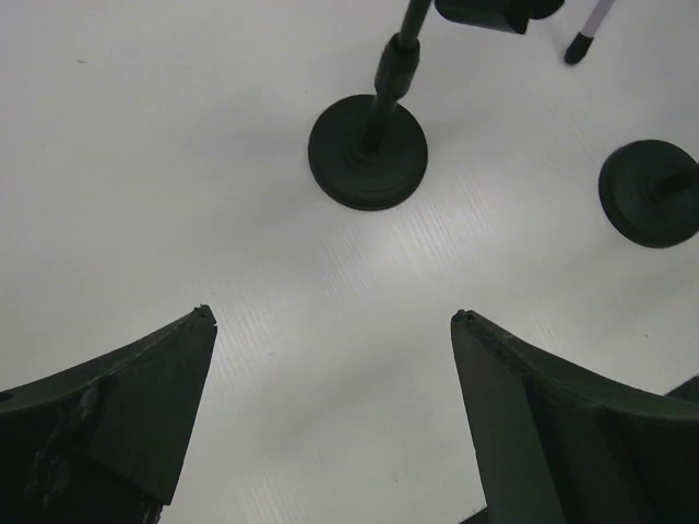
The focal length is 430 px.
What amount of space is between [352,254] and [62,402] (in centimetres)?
31.0

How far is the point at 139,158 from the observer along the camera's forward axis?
14.65 inches

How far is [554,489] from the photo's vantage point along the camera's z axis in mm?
77

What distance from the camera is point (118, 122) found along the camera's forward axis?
37.6 cm

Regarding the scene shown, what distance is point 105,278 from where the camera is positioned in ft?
1.147

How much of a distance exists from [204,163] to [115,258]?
111 millimetres

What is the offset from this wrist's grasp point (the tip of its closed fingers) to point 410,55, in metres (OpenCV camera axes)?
(0.041, -0.147, 0.107)

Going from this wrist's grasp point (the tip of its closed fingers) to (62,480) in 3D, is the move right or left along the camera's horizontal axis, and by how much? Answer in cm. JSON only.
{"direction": "left", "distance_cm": 4.3}

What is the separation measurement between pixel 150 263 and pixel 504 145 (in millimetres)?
342

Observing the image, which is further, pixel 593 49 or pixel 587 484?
pixel 593 49

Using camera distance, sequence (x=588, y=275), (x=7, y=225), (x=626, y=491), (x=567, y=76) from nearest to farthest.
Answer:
(x=626, y=491) → (x=7, y=225) → (x=588, y=275) → (x=567, y=76)

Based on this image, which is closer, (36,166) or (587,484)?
(587,484)

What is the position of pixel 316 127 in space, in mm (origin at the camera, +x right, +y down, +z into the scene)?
(-32, -125, 382)

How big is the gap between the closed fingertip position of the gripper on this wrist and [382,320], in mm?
223

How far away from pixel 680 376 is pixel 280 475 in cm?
37.1

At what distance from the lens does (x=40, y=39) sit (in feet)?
1.256

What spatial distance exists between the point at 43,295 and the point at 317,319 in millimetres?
222

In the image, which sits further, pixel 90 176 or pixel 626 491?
pixel 90 176

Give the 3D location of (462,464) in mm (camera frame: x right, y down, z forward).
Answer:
(92, 164, 353)

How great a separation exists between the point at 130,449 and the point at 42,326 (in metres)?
0.314

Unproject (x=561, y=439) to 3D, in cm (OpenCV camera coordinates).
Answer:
(3.7, 3.0, 7.4)

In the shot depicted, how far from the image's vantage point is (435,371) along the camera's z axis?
14.37 inches

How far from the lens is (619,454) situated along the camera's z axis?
0.191 ft

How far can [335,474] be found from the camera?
34.0 centimetres

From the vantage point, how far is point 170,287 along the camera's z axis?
35.4cm

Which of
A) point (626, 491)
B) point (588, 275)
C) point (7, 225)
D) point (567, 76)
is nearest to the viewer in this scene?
point (626, 491)

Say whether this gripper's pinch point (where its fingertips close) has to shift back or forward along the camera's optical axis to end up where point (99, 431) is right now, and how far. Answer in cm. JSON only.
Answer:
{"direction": "back", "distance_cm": 6.7}
